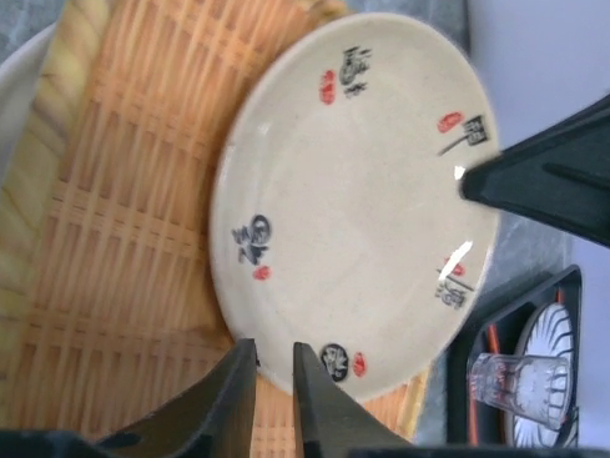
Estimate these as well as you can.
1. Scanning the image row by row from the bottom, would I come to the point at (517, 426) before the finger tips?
yes
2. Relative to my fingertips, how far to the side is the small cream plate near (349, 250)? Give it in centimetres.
right: 2.8 cm
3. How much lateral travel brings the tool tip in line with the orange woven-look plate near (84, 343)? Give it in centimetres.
left: 5.1 cm
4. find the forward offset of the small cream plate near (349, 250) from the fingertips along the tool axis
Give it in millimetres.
63 mm
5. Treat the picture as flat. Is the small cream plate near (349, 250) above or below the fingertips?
above
